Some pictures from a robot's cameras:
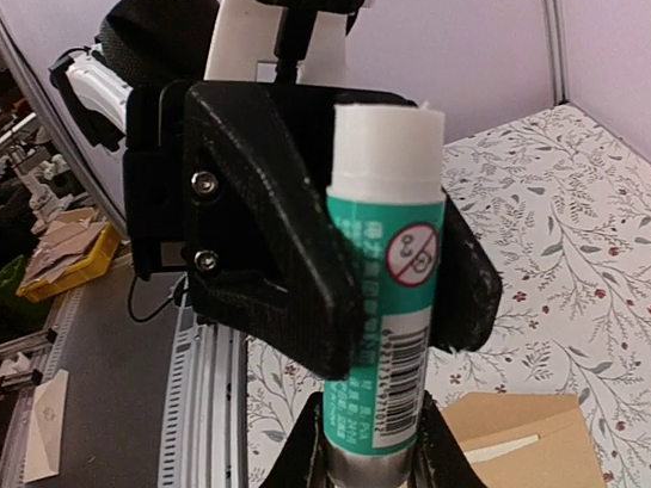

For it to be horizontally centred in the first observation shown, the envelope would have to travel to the right.
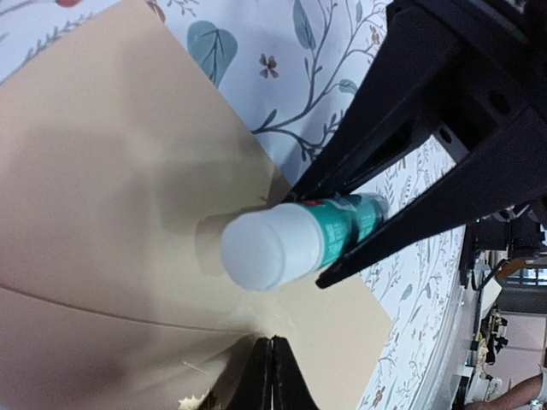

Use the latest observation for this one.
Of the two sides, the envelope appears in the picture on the left.
